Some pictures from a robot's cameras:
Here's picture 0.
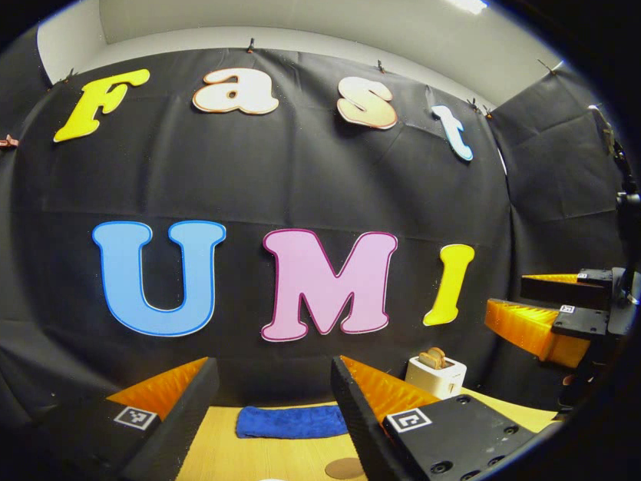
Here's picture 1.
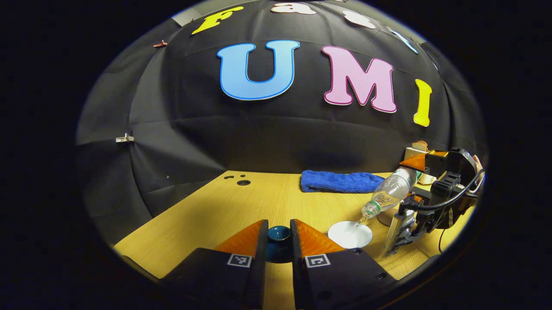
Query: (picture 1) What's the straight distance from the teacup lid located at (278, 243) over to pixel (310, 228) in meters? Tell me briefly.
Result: 0.036m or so.
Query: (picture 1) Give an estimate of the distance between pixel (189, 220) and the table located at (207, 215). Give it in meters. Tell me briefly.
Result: That's roughly 0.050m.
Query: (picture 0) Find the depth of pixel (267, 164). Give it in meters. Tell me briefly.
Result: It's about 0.545m away.
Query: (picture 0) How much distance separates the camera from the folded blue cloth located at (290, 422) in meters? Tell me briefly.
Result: I'd estimate 0.494m.
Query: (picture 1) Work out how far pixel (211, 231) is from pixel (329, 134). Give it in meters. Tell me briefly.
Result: Roughly 0.494m.
